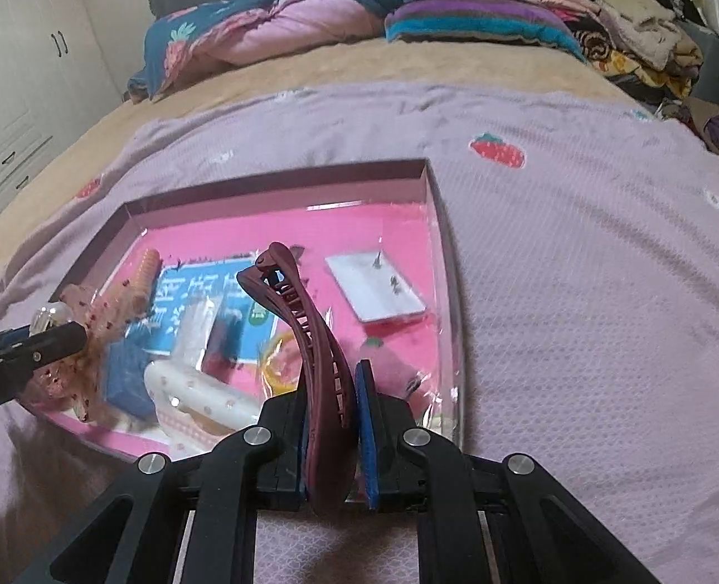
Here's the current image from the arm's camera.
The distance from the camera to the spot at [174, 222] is 29.7 cm.
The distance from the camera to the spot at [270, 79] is 69.5 cm.
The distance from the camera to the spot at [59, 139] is 149.7 cm.
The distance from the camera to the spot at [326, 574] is 10.8 cm.
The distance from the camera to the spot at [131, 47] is 162.8 cm.
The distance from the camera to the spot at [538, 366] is 15.7 cm.
